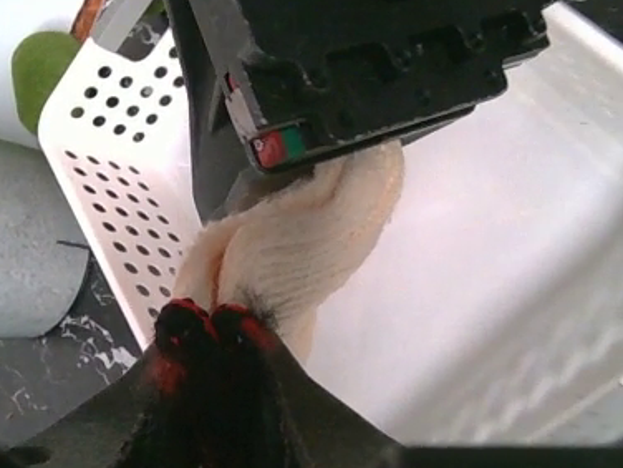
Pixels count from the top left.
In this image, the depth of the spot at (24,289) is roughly 40.5 cm.
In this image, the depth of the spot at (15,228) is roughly 39.0 cm.
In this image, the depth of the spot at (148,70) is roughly 37.2 cm.
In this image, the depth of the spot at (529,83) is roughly 29.9 cm.
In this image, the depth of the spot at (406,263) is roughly 31.6 cm.
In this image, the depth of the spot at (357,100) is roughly 12.2 cm.
